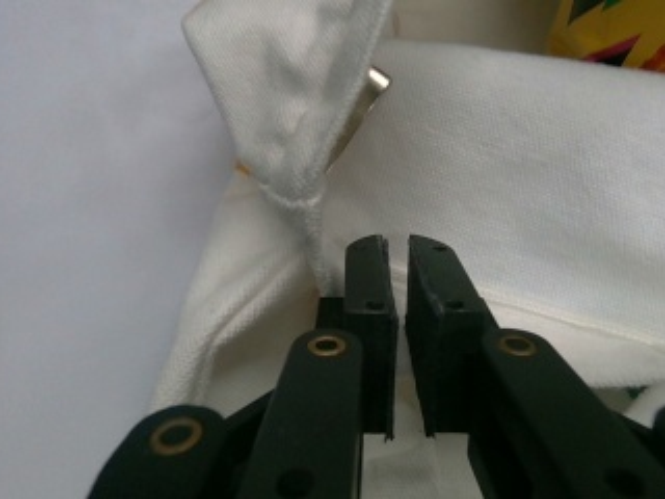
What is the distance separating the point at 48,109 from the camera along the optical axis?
17.4cm

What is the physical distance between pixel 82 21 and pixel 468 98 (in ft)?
0.61

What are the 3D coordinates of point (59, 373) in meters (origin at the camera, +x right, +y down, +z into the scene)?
(-0.076, 0.034, 0.127)

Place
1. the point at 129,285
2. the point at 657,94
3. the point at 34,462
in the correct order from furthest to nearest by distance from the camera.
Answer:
1. the point at 129,285
2. the point at 34,462
3. the point at 657,94

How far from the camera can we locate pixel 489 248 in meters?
0.10

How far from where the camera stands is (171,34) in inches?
7.64

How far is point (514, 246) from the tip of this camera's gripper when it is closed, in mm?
31

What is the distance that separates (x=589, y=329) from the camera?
0.10m

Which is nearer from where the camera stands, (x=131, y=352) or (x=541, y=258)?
(x=541, y=258)

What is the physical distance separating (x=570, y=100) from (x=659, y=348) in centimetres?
5.6

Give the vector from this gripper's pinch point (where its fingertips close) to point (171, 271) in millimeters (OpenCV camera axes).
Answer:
(-64, -1, 28)

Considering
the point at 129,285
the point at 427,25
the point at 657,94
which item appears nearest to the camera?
the point at 657,94

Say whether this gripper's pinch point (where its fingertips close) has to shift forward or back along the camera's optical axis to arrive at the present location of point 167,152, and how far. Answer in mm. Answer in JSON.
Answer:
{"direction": "forward", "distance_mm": 50}

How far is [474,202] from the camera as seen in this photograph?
97 millimetres

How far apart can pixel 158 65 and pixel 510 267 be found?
160 millimetres

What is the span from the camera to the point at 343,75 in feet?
0.29

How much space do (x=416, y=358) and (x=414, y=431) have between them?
0.02 meters

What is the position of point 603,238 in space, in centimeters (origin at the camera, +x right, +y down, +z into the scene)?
(5.6, -0.2, 9.0)

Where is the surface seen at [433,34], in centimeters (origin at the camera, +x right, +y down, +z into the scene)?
(4.3, -9.1, 18.9)

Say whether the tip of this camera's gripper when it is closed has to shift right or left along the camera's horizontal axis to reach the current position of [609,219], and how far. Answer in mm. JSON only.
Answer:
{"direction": "right", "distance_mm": 42}

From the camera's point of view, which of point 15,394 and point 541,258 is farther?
point 15,394

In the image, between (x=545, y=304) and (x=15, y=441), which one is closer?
(x=545, y=304)

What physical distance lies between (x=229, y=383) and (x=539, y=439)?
0.07 meters

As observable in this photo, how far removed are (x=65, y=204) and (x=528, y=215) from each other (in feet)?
0.47

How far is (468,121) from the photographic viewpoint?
0.09m

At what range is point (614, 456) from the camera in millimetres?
47

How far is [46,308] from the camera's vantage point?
136mm
